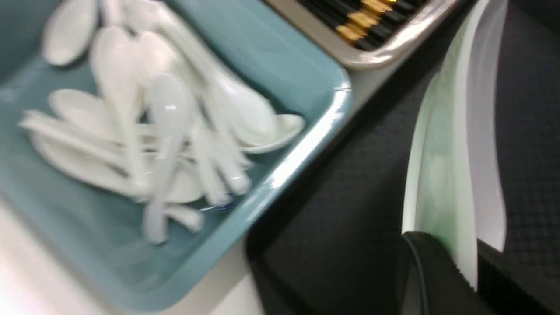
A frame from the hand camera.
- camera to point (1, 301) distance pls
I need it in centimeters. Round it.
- 31 cm.
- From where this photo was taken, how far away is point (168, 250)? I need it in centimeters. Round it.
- 33 cm.
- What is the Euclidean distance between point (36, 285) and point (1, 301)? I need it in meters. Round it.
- 0.03 m.
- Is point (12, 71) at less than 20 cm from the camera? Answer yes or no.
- No.
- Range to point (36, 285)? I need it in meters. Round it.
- 0.31 m.
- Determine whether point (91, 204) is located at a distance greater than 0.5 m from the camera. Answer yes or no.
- No.
